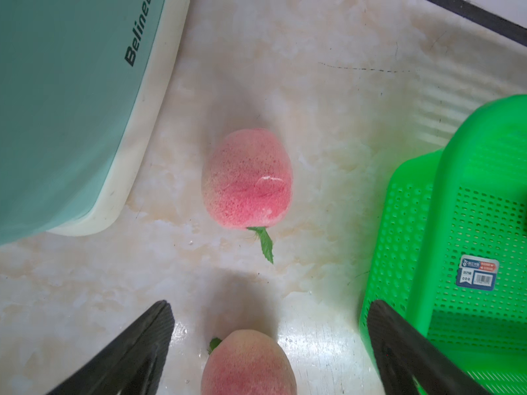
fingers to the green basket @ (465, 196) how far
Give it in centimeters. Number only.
26.5
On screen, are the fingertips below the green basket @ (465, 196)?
yes
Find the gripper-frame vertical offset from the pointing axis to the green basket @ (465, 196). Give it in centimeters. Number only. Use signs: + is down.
2.6
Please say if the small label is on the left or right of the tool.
right
